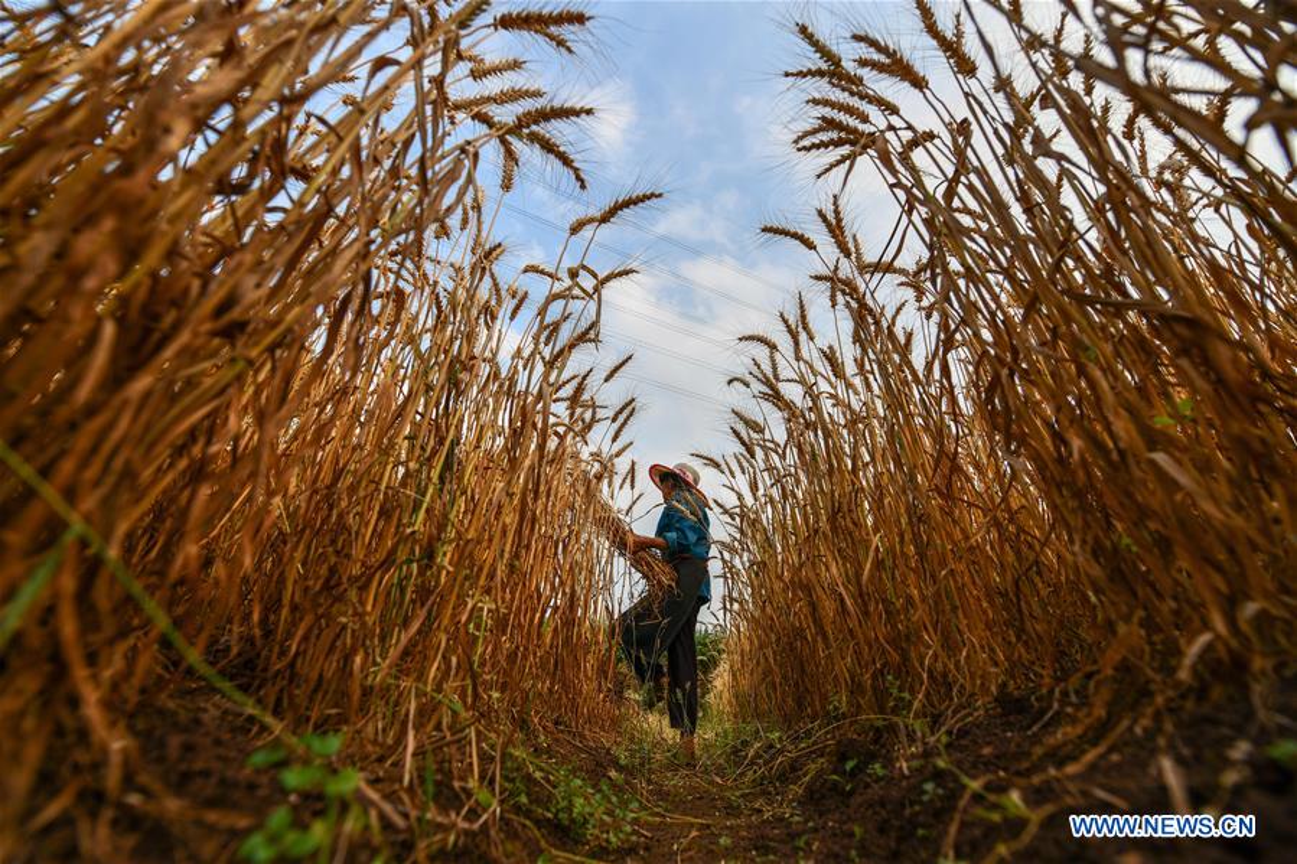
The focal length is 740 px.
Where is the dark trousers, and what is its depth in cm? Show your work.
Position in the image: (671, 639)
Endpoints: (671, 561), (671, 727)
Apparent size = 727 - 561 = 166 px
Real size ~ 90.2 cm
Distance from the camera = focal length * real size / apparent size = 740 * 90.2 / 166 = 402.1 cm
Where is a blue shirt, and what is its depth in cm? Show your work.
Position in the image: (687, 531)
Endpoints: (675, 494), (709, 602)
Apparent size = sqrt((709 - 675)**2 + (602 - 494)**2) = 113 px
Real size ~ 66.2 cm
Distance from the camera = focal length * real size / apparent size = 740 * 66.2 / 113 = 433.5 cm
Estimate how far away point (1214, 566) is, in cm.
138.7
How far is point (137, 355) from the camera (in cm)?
129.5
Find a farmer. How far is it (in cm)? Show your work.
Position in the image: (680, 603)
Endpoints: (683, 462), (683, 753)
Apparent size = 753 - 462 = 291 px
Real size ~ 162.1 cm
Distance from the camera = focal length * real size / apparent size = 740 * 162.1 / 291 = 412.2 cm
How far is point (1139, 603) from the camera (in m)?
1.51
